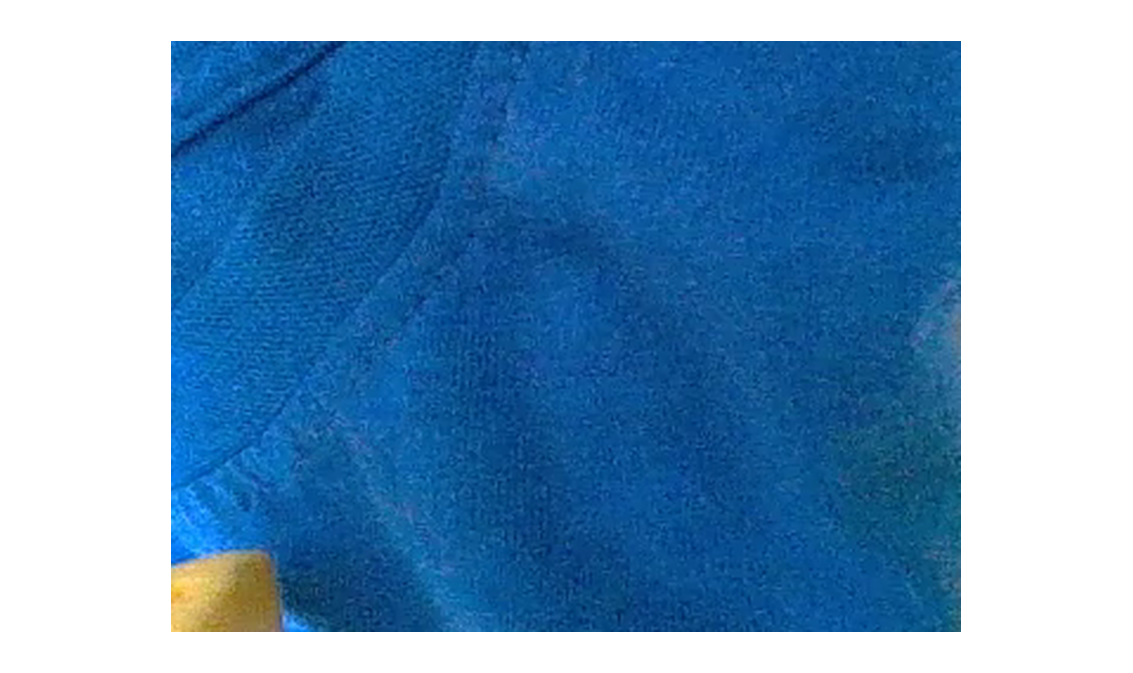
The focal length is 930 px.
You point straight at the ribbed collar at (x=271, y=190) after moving 1.1 inches to the left and 1.5 inches up.
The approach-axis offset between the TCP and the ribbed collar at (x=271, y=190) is 0.6 inches.
